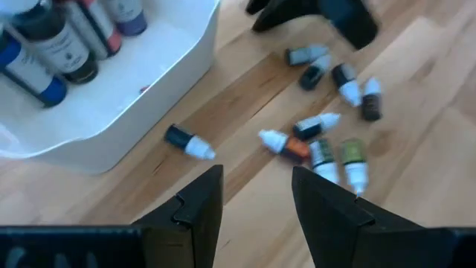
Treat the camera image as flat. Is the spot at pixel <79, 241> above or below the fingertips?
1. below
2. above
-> 1. below
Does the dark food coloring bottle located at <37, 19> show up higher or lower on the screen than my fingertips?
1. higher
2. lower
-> 1. higher
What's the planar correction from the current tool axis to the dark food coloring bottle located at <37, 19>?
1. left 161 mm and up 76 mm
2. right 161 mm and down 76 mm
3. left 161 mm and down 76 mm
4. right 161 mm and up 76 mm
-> 1. left 161 mm and up 76 mm
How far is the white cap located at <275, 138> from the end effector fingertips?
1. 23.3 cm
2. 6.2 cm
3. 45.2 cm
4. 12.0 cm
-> 4. 12.0 cm
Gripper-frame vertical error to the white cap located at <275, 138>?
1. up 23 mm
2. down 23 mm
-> 2. down 23 mm
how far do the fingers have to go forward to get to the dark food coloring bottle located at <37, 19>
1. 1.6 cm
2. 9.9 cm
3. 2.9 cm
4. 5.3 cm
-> 2. 9.9 cm
